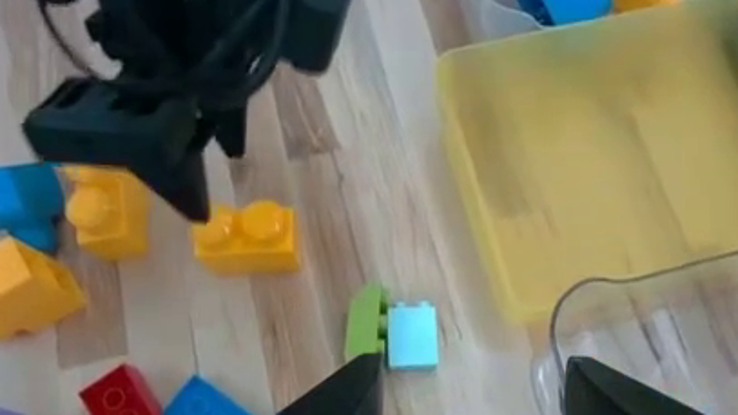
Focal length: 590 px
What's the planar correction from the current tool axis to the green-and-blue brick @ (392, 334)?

Go 1.2 inches left and 4.4 inches down.

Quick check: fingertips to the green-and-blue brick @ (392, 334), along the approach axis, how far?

9.7 inches along the approach axis.

